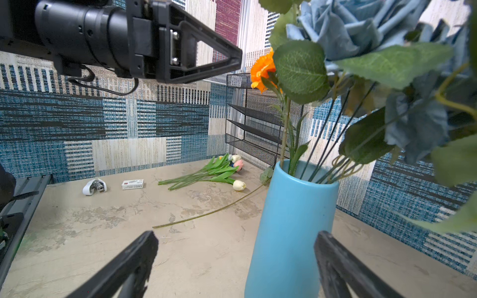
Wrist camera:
Are the parallel jaws to the right of the blue vase? (Y/N) N
in the photo, which way should the gripper shift sideways to get out of the way of the orange marigold? left
To land on the blue vase, should the orange marigold move up or down on screen? down
